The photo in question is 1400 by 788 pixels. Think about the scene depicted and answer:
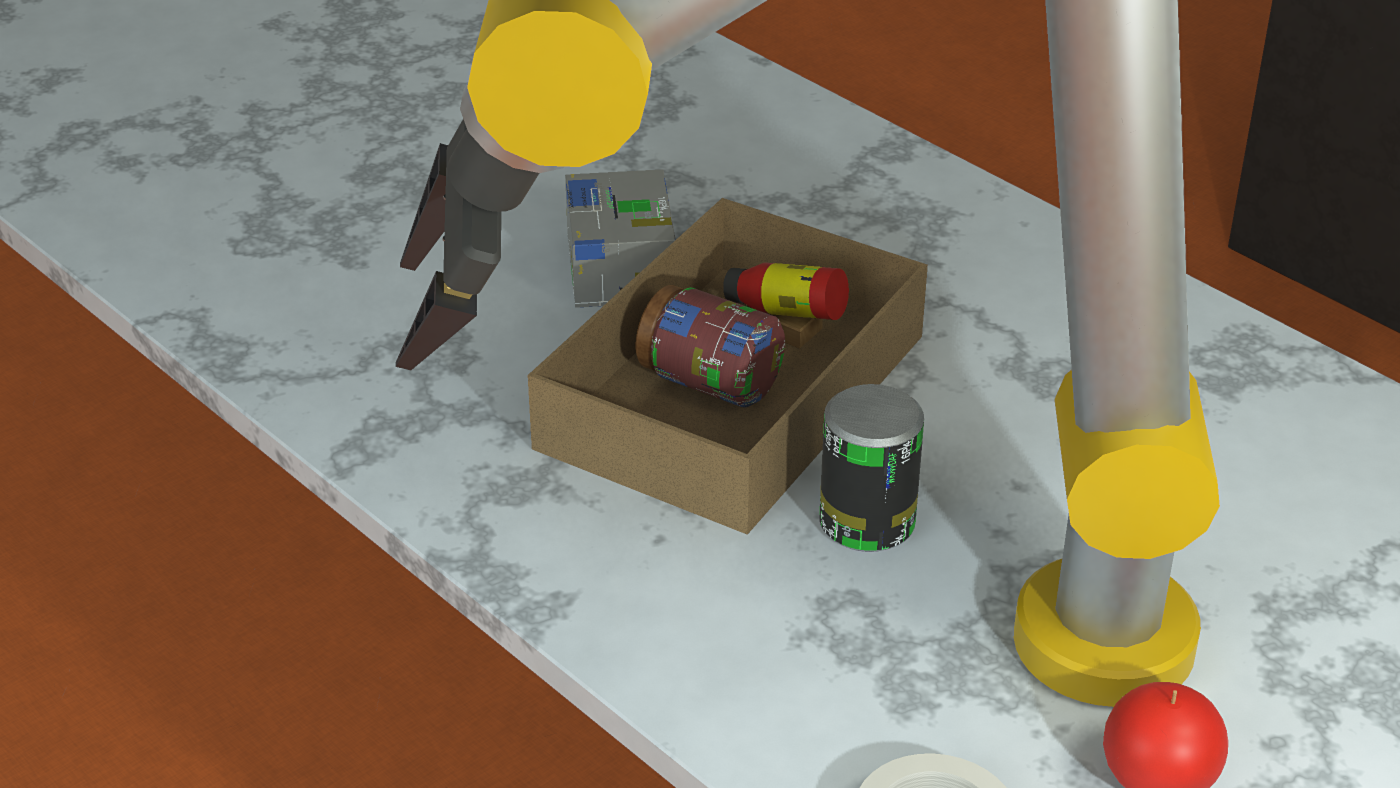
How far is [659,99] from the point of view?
2207 millimetres

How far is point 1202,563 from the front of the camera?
1662mm

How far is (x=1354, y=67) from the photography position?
2.966 m

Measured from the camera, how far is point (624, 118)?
1.216 meters

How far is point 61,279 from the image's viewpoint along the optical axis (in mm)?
1982

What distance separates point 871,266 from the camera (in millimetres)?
1871

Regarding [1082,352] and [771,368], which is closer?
[1082,352]

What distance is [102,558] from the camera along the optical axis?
2.721 meters

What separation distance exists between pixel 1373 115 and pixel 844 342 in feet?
4.567

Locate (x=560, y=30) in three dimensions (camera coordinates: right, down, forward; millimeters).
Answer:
(-75, -196, 1185)

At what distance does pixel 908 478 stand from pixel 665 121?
660 millimetres

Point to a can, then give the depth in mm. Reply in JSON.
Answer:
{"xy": [870, 467], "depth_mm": 1615}

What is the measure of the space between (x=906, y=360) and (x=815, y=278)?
11.1 centimetres

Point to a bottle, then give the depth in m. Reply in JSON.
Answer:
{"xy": [789, 290], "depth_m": 1.833}

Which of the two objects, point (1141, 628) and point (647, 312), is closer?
point (1141, 628)

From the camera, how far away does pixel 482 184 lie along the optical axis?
130.8cm

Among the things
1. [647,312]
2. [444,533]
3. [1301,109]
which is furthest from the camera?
[1301,109]

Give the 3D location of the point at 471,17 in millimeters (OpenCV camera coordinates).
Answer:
(-243, -401, 2342)

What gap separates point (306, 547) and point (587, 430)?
1108 millimetres
